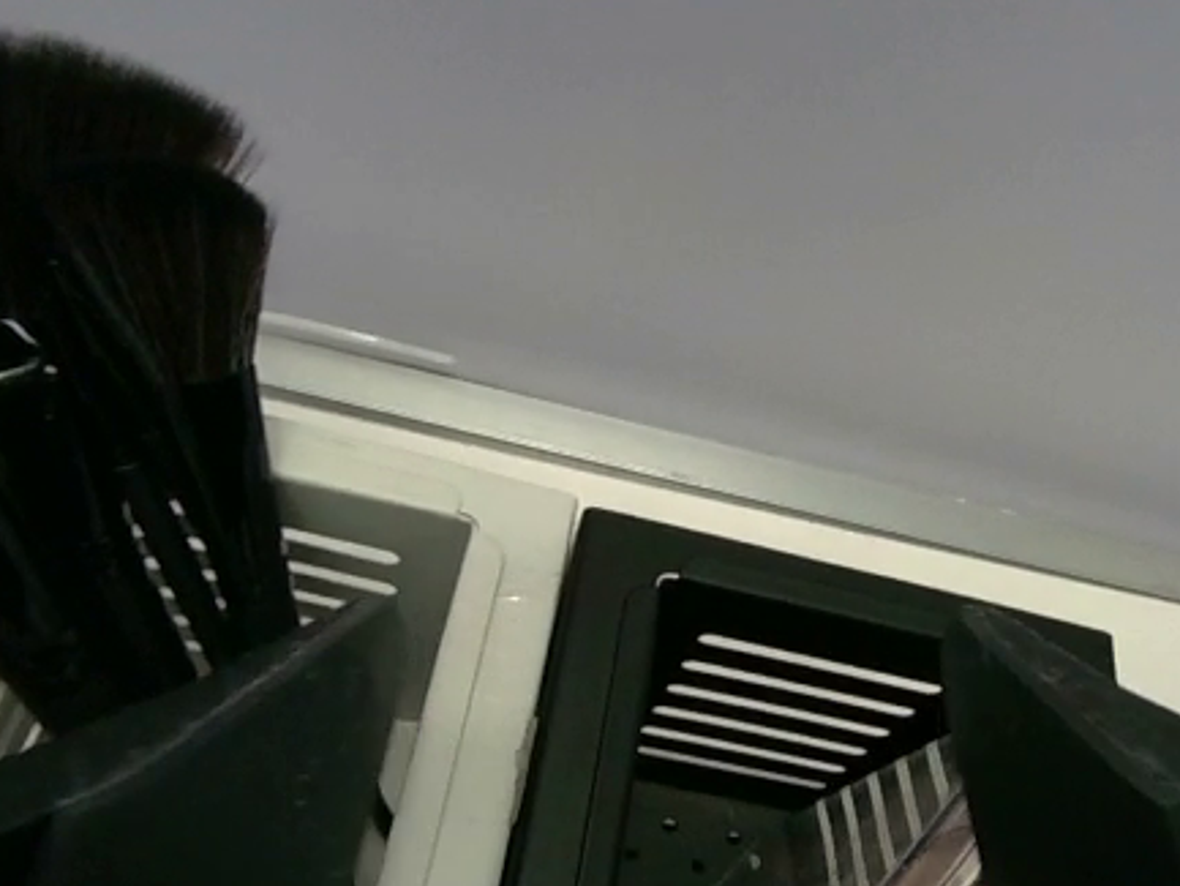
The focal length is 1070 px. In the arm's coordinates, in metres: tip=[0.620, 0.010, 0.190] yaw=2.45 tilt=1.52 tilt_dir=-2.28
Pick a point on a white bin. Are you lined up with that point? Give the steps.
White bin: pixel (437, 571)
Spot straight below the gripper: (624, 714)
Offset right in the picture ≈ -0.033 m
Offset up in the picture ≈ 0.031 m
Picture right, in the arm's axes = (cos(yaw), sin(yaw)) = (cos(2.45), sin(2.45)) = (-0.770, 0.638)
Picture up, in the arm's axes = (-sin(yaw), cos(yaw)) = (-0.638, -0.770)
Move = offset right * picture right + offset up * picture up = -0.033 * (-0.770, 0.638) + 0.031 * (-0.638, -0.770) = (0.006, -0.045) m
New position = tip + move = (0.620, 0.010) + (0.006, -0.045) = (0.626, -0.035) m
Distance to move = sqrt(0.006^2 + (-0.045)^2) = 0.045 m
Lined up (within 0.02 m)? 0.045 >= 0.02, so no
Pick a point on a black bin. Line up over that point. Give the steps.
Black bin: pixel (669, 625)
Spot straight below the gripper: (624, 714)
Offset right in the picture ≈ 0.010 m
Offset up in the picture ≈ 0.025 m
Picture right, in the arm's axes = (cos(yaw), sin(yaw)) = (cos(2.45), sin(2.45)) = (-0.770, 0.638)
Picture up, in the arm's axes = (-sin(yaw), cos(yaw)) = (-0.638, -0.770)
Move = offset right * picture right + offset up * picture up = 0.010 * (-0.770, 0.638) + 0.025 * (-0.638, -0.770) = (-0.024, -0.013) m
New position = tip + move = (0.620, 0.010) + (-0.024, -0.013) = (0.596, -0.003) m
Distance to move = sqrt((-0.024)^2 + (-0.013)^2) = 0.027 m
Lined up before moving (within 0.02 m)? 0.027 >= 0.02, so no
